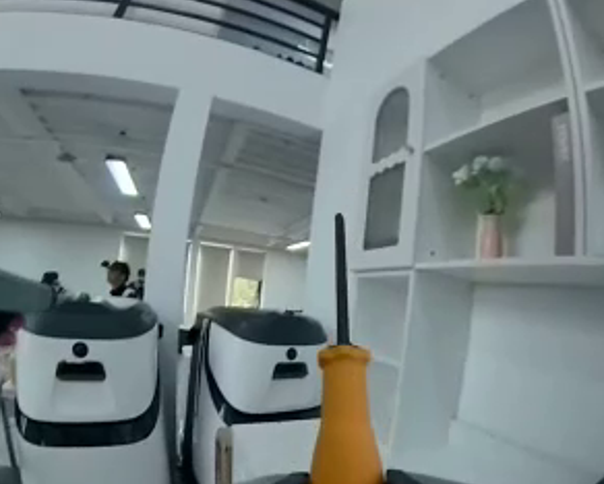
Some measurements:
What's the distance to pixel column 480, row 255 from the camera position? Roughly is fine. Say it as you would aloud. sixty-six centimetres
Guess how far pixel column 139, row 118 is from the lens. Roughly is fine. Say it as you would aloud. two hundred fifty-nine centimetres
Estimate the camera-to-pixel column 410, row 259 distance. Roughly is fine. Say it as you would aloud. seventy-three centimetres
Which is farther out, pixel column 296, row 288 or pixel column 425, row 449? pixel column 296, row 288
